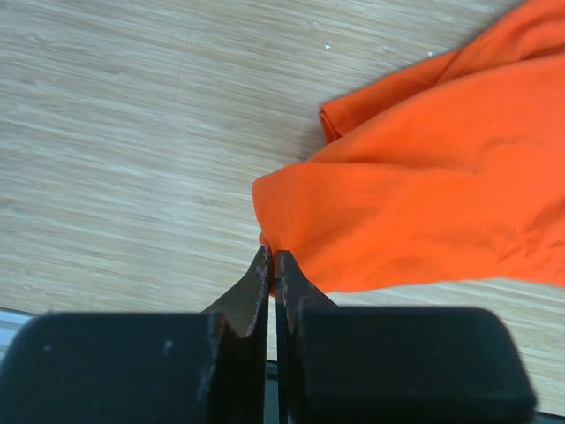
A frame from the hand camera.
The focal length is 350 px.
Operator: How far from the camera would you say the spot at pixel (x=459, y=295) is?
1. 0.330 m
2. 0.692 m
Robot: 1
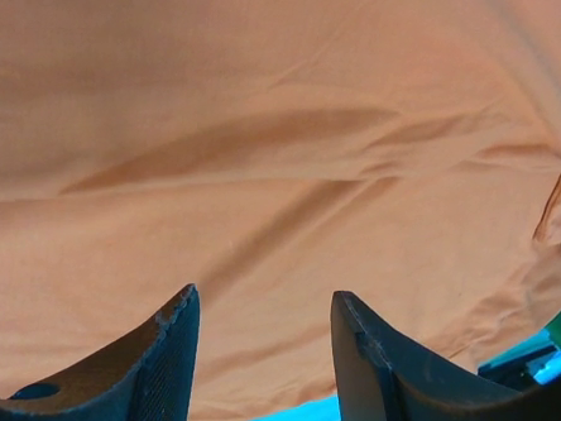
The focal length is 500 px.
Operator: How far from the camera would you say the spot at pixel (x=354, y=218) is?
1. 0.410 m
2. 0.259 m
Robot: 2
